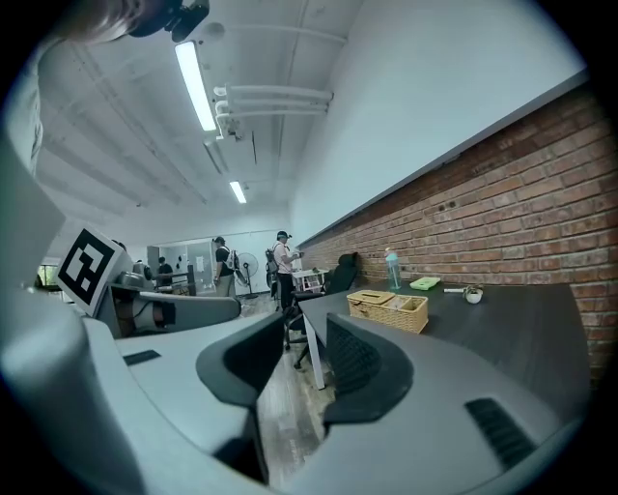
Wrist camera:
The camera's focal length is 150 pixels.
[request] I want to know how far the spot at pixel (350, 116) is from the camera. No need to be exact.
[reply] 110 cm.
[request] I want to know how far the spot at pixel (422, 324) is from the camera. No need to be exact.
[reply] 38 cm.
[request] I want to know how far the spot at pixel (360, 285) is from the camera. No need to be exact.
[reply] 165 cm.
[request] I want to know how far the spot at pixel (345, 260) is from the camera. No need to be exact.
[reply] 166 cm.
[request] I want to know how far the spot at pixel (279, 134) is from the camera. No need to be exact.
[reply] 218 cm.
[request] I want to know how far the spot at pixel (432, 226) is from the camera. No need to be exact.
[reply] 75 cm.
